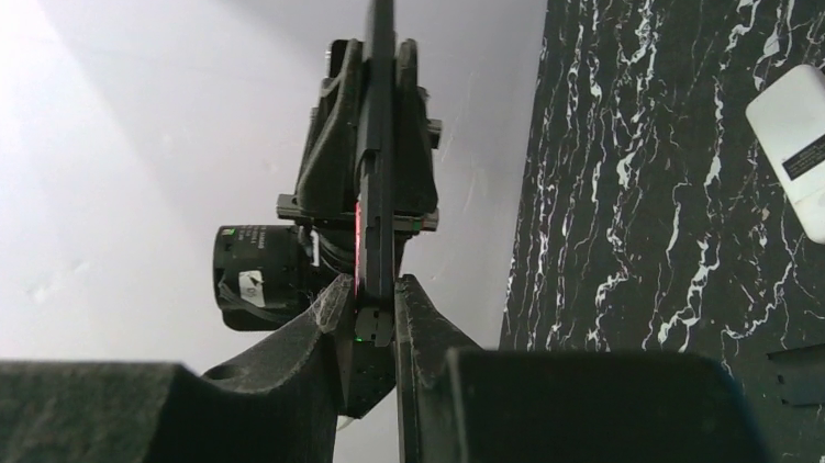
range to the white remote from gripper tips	37.1 centimeters.
